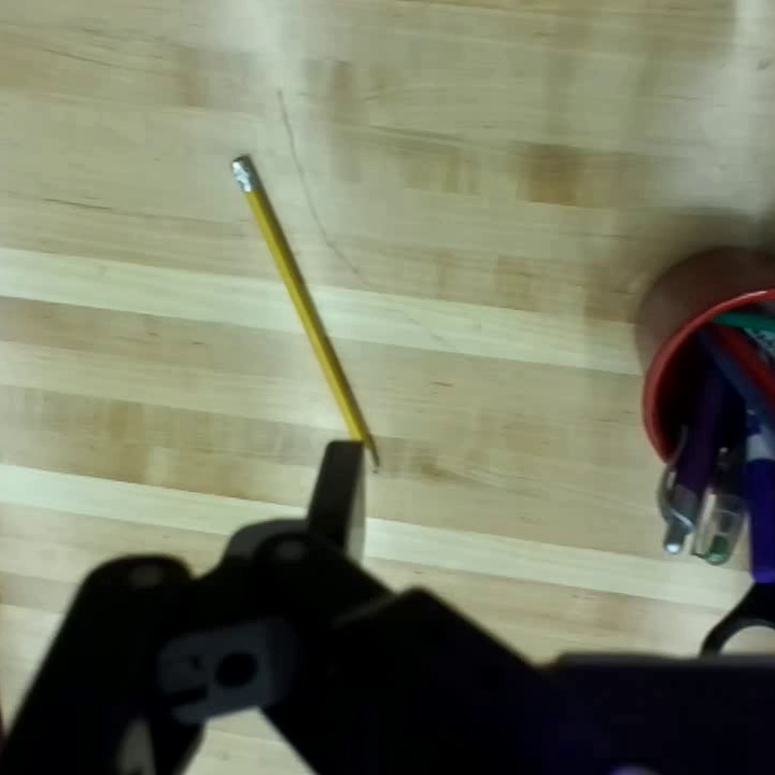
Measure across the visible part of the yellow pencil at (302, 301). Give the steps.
Physical span ~ 17.3 cm
Edges: (238, 157), (377, 467)
Span in the image = sqrt((377 - 238)**2 + (467 - 157)**2) = 340 px
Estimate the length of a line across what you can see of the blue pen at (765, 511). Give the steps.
Physical span ~ 6.0 cm
Edges: (759, 419), (770, 582)
Span in the image = sqrt((770 - 759)**2 + (582 - 419)**2) = 163 px
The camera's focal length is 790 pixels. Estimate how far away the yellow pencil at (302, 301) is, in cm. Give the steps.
Distance from the camera = focal length * physical span / span in the image = 790 * 17.3 / 340 = 40.2 cm
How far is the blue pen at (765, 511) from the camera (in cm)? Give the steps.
Distance from the camera = focal length * physical span / span in the image = 790 * 6.0 / 163 = 29.1 cm
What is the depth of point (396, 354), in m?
0.404
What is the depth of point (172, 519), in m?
0.463
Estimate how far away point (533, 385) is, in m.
0.402
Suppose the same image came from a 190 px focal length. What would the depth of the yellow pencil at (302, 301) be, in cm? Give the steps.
Distance from the camera = focal length * physical span / span in the image = 190 * 17.3 / 340 = 9.7 cm
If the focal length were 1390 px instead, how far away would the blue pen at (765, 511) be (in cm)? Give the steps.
Distance from the camera = focal length * physical span / span in the image = 1390 * 6.0 / 163 = 51.2 cm
